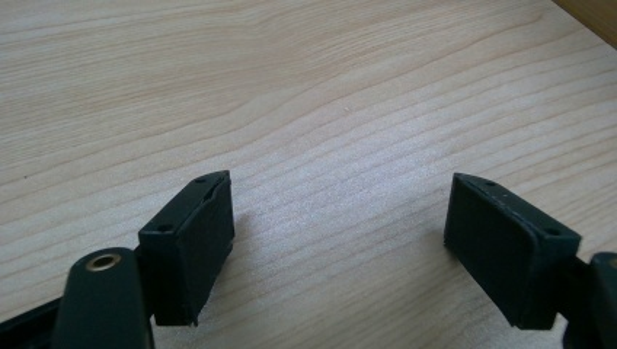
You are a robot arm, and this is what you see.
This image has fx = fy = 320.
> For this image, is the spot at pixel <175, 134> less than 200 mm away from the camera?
yes
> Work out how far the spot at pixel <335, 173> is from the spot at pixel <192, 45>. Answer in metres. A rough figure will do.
0.10 m
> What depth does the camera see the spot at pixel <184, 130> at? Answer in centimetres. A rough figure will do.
13 cm
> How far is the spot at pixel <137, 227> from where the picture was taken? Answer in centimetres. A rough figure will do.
11 cm
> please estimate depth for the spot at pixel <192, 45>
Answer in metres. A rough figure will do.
0.15 m
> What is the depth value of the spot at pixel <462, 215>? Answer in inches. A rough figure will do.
3 in
